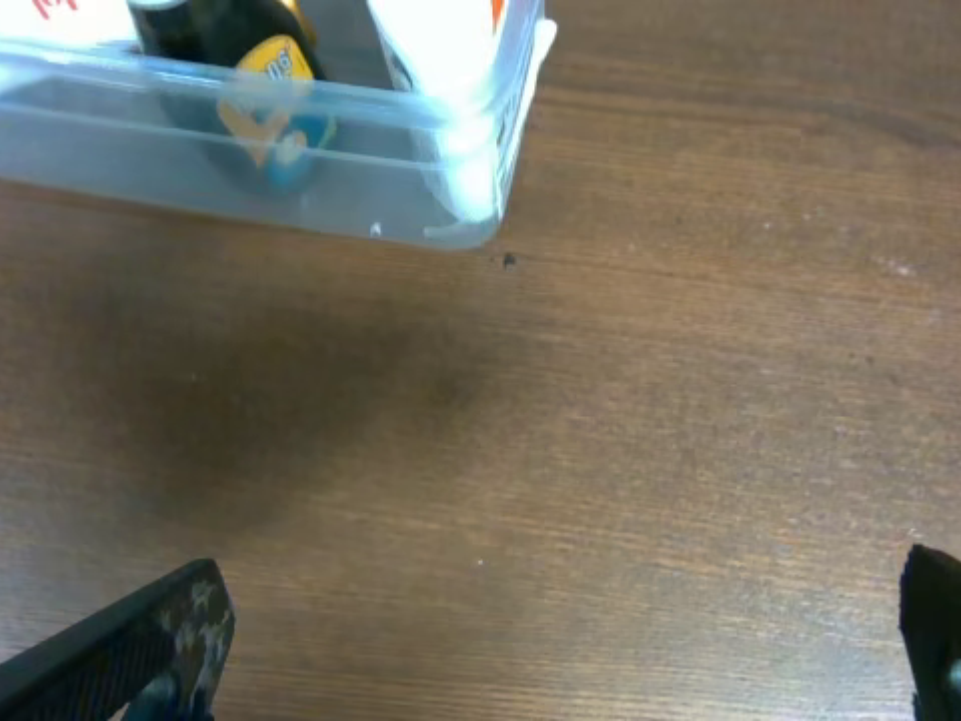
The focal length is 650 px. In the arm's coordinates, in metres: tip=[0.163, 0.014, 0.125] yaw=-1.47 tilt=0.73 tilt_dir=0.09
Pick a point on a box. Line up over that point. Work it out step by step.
Box: pixel (35, 113)
Where the gripper would land: (536, 575)
Error right in the picture ≈ -0.175 m
Error up in the picture ≈ 0.151 m
Picture right, in the arm's axes = (cos(yaw), sin(yaw)) = (cos(-1.47), sin(-1.47)) = (0.101, -0.995)
Picture up, in the arm's axes = (-sin(yaw), cos(yaw)) = (0.995, 0.101)
Move = error right · picture right + error up · picture up = -0.175 · (0.101, -0.995) + 0.151 · (0.995, 0.101) = (0.133, 0.189) m
New position = tip + move = (0.163, 0.014) + (0.133, 0.189) = (0.296, 0.203) m
Distance to move = √(0.133² + 0.189²) = 0.231 m
Lined up to begin with (within 0.02 m)? 0.231 ≥ 0.02, so no
